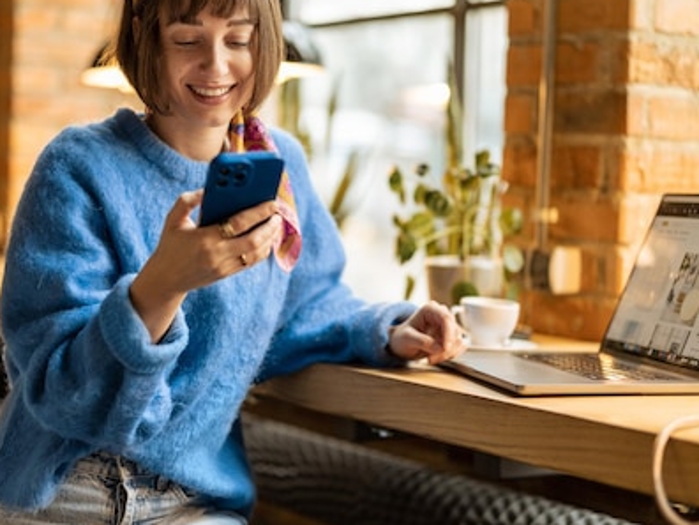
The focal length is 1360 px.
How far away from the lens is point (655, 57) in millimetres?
2281

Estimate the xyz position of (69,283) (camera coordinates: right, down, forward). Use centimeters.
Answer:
(-35, 3, 171)

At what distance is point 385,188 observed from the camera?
3283 millimetres

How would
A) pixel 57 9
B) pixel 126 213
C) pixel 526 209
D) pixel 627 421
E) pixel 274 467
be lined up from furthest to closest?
pixel 57 9 > pixel 274 467 > pixel 526 209 > pixel 126 213 > pixel 627 421

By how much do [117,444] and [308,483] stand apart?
1216 millimetres

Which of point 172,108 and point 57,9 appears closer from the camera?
point 172,108

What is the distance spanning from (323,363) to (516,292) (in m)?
0.53

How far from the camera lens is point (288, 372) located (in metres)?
2.06

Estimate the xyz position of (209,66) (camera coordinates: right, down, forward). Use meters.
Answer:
(-0.19, -0.26, 1.82)

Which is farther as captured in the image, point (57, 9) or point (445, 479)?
point (57, 9)

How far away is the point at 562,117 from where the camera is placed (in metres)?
2.40

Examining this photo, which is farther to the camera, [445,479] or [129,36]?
[445,479]

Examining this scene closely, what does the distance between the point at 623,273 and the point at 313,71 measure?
0.89 m

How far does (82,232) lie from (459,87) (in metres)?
1.38

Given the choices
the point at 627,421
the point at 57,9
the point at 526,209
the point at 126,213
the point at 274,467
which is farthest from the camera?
the point at 57,9

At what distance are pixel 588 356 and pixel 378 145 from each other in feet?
4.59

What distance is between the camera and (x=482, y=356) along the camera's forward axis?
2.00 meters

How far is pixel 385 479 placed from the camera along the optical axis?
2665 mm

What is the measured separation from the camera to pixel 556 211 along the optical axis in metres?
2.43

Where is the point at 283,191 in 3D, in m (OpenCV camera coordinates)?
(-0.09, -0.10, 1.92)

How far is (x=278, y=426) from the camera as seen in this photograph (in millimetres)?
3081

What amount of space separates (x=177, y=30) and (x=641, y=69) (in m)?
0.85

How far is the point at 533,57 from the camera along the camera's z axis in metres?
2.47
